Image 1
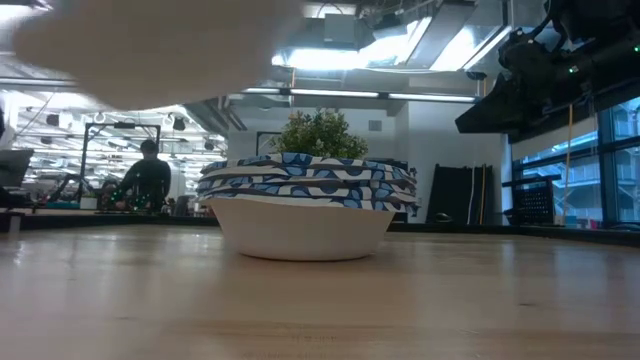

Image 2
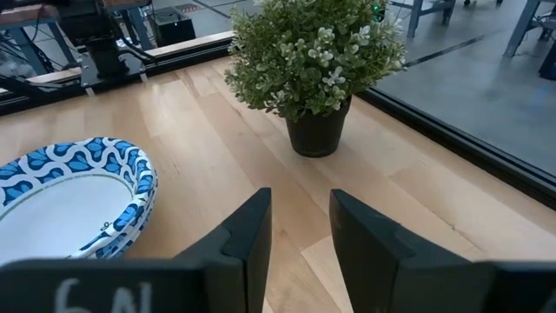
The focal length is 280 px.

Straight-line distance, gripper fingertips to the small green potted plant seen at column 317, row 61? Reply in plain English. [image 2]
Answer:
The small green potted plant seen at column 317, row 61 is 166 millimeters away.
